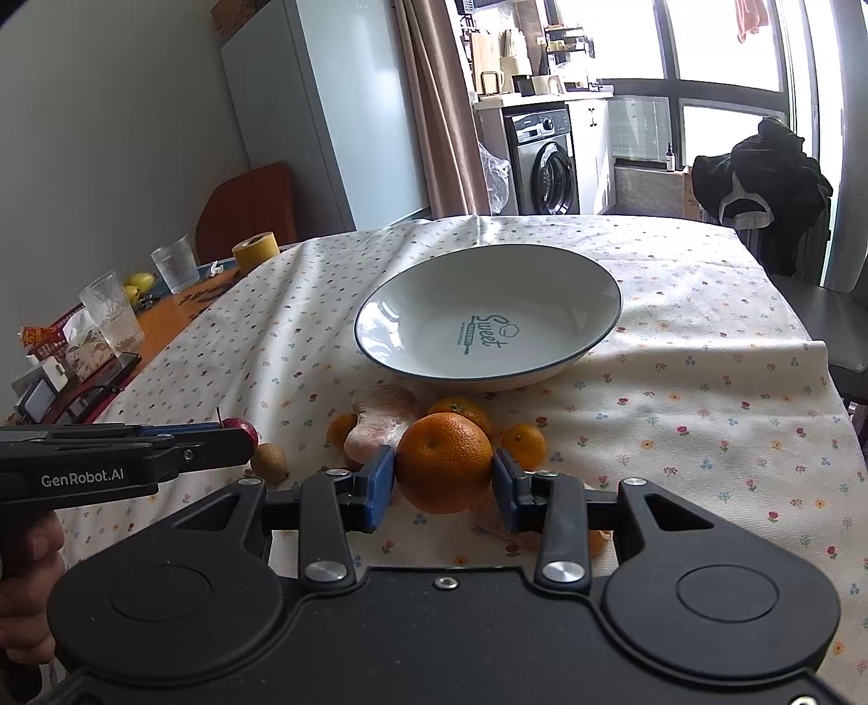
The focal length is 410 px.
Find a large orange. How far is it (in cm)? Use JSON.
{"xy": [444, 454], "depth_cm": 12.8}
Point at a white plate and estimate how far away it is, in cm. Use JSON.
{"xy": [495, 316], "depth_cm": 34.5}
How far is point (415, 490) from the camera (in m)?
0.13
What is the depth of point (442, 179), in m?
1.29
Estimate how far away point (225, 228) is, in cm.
118.0
